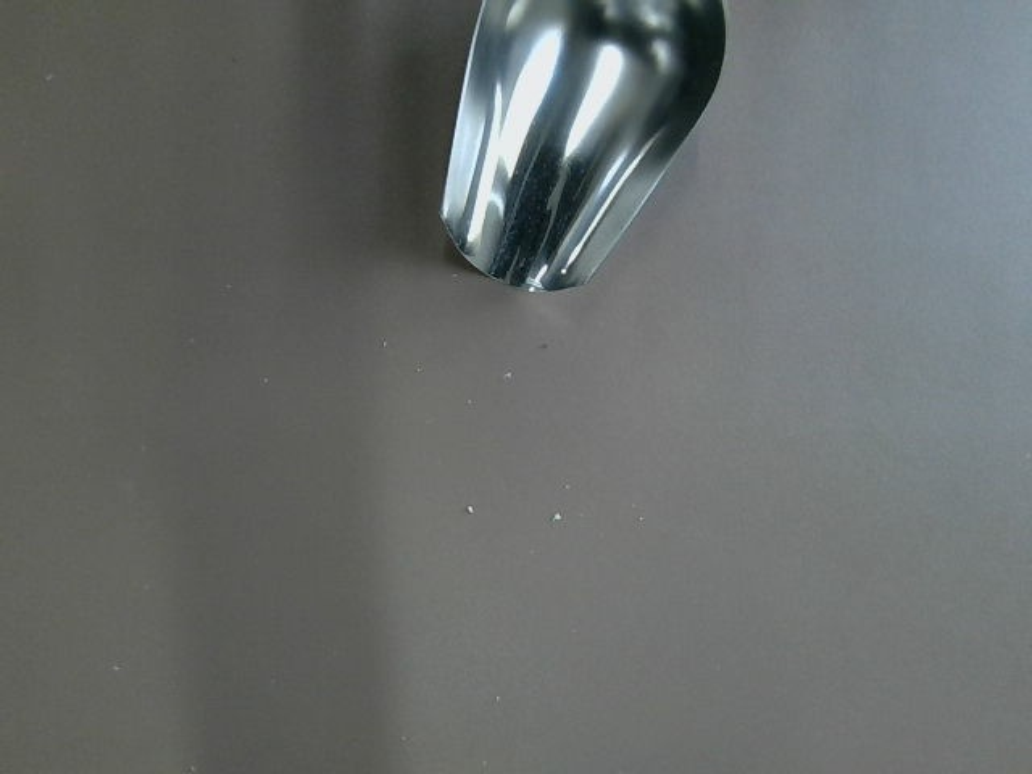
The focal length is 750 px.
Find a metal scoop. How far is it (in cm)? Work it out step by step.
Position in the image: (586, 92)
Edges: (458, 113), (673, 154)
Apparent size = √((673 - 458)² + (154 - 113)²) = 219 px
Actual size ≈ 8.9 cm
Depth = focal length · actual size / apparent size = 750 · 8.9 / 219 = 30.5 cm
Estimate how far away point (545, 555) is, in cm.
34.0
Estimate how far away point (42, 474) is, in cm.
32.6
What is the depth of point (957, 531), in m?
0.35
